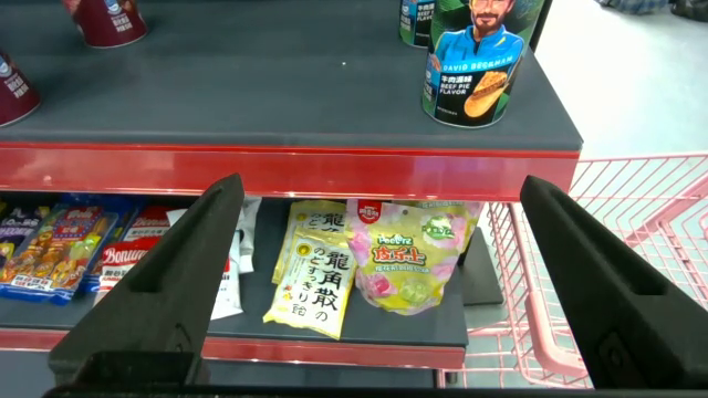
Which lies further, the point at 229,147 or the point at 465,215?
the point at 465,215

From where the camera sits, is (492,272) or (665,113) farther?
(665,113)

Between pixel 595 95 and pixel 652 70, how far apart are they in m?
0.488

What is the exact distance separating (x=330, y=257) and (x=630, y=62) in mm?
2474

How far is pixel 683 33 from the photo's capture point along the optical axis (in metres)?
2.374

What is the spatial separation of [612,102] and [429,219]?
6.558 feet

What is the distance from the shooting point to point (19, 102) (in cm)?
29.5

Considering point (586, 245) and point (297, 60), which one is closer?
point (586, 245)

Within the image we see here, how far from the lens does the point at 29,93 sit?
303 mm

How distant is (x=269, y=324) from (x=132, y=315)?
0.572 meters

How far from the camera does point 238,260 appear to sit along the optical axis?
647 millimetres

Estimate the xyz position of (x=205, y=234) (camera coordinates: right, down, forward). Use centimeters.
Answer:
(-3.7, 0.9, 9.3)

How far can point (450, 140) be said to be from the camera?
266 mm

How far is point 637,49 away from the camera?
225.9 centimetres

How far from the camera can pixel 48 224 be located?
0.717 meters

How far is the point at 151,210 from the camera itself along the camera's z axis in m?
0.767

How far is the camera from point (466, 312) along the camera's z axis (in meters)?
1.078

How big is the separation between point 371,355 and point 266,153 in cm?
44.3

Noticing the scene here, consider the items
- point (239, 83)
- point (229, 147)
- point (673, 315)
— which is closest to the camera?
point (673, 315)

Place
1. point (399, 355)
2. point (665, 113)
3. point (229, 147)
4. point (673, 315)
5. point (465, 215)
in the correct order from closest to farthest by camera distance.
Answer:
point (673, 315), point (229, 147), point (465, 215), point (399, 355), point (665, 113)

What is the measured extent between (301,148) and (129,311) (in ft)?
0.684

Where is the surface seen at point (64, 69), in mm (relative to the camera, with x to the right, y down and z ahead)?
(-284, -131, 360)

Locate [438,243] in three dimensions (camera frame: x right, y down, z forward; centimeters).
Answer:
(12.2, 6.1, 50.3)
